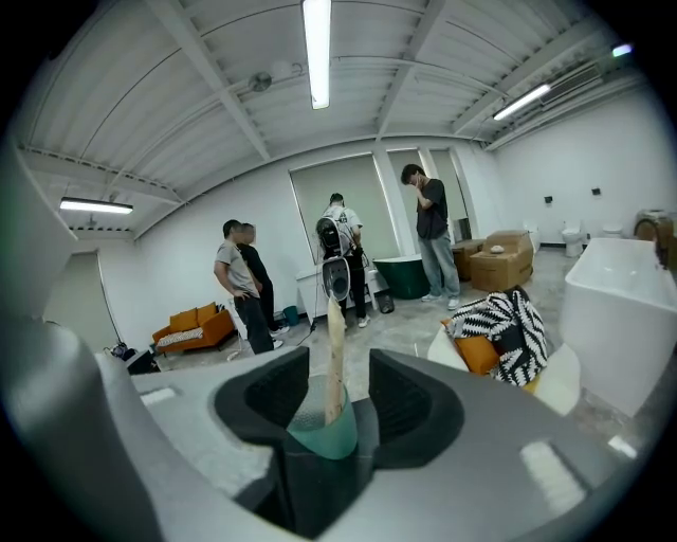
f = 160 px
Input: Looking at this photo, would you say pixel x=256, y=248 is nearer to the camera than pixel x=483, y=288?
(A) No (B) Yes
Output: (A)
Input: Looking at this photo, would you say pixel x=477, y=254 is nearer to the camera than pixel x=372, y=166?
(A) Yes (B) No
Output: (A)
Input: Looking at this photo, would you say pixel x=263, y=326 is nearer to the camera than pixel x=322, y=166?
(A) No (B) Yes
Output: (B)
